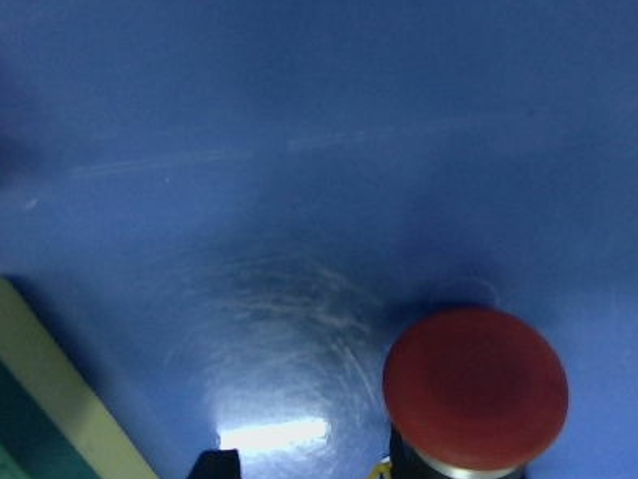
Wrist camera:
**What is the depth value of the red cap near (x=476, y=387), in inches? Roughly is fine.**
around 6 in

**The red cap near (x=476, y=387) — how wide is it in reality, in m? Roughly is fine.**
around 0.04 m

